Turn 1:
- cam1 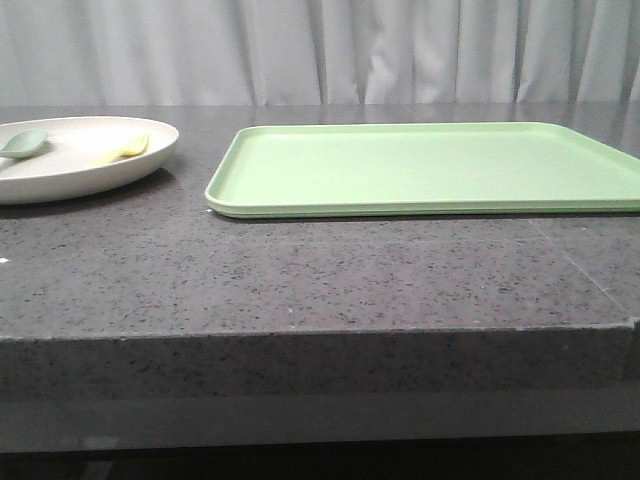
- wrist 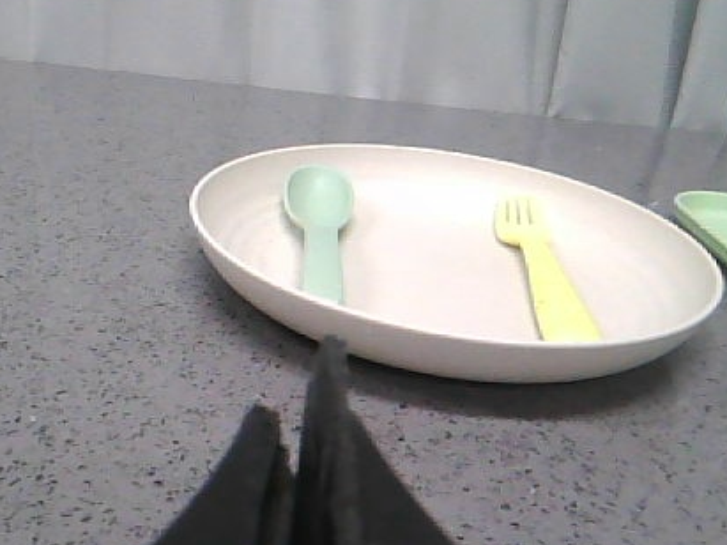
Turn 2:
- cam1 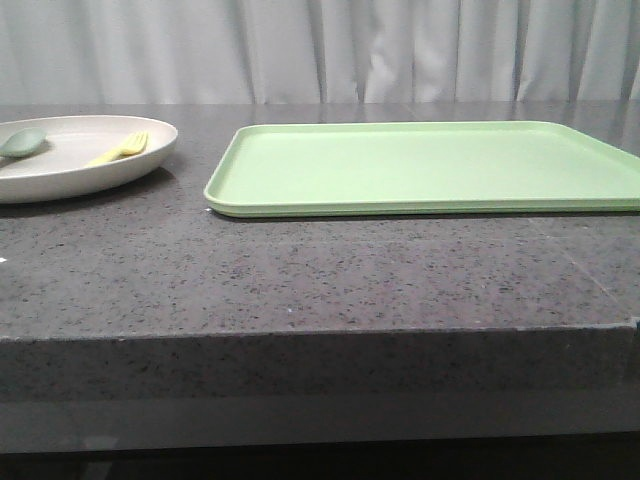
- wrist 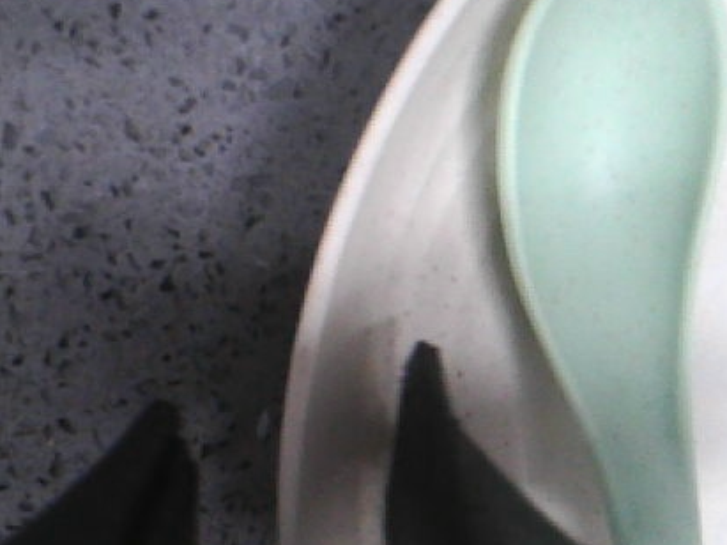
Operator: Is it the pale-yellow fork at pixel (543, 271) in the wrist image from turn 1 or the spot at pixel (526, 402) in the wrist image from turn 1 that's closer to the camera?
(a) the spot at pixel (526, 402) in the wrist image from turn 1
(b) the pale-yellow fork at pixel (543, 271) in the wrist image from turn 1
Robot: (a) the spot at pixel (526, 402) in the wrist image from turn 1
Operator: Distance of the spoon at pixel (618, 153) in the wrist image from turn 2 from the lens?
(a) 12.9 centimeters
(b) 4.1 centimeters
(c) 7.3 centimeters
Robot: (a) 12.9 centimeters
